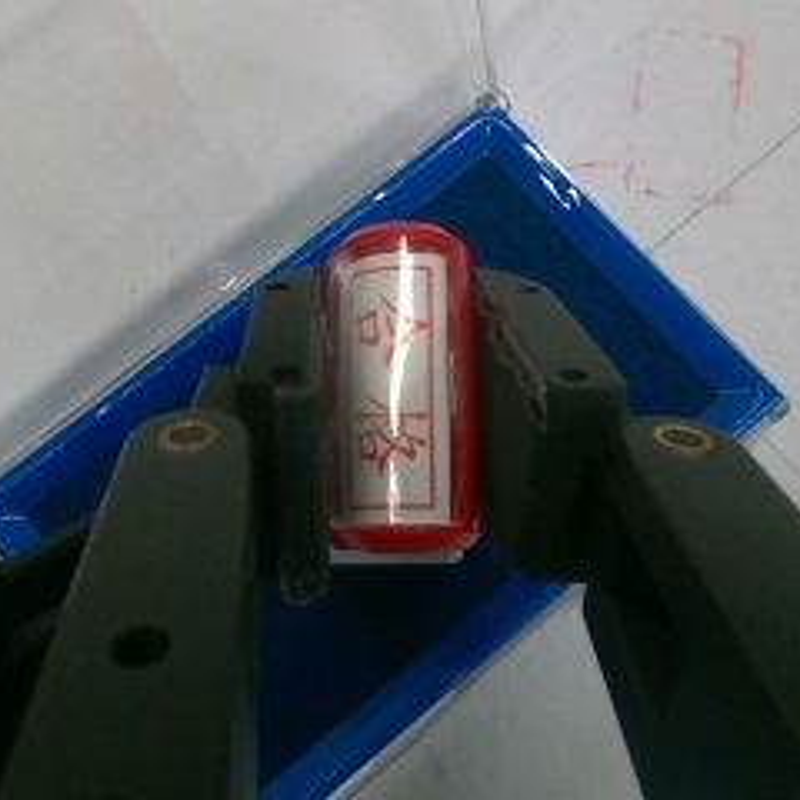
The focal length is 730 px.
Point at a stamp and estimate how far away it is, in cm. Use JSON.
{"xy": [398, 401], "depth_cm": 10.1}
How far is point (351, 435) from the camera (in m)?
0.102
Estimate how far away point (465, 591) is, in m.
0.131
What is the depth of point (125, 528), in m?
0.066
